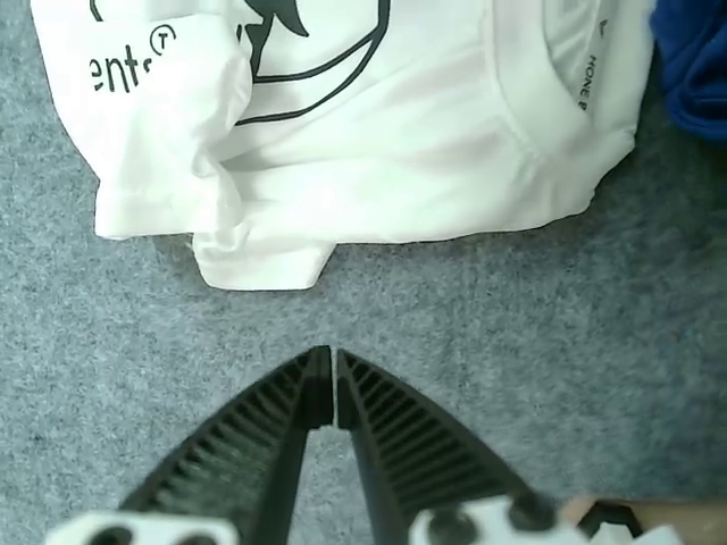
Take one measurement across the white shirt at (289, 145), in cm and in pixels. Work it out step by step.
Actual span ≈ 23.6 cm
Edge pixels: (75, 145), (634, 145)
Span in the image = 634 - 75 = 559 px
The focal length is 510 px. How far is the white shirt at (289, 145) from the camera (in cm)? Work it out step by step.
Depth = focal length × actual span / span in the image = 510 × 23.6 / 559 = 21.5 cm
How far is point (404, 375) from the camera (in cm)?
22.5
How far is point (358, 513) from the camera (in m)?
0.241
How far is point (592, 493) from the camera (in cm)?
21.1
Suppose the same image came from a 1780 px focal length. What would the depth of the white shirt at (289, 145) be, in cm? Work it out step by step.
Depth = focal length × actual span / span in the image = 1780 × 23.6 / 559 = 75.1 cm
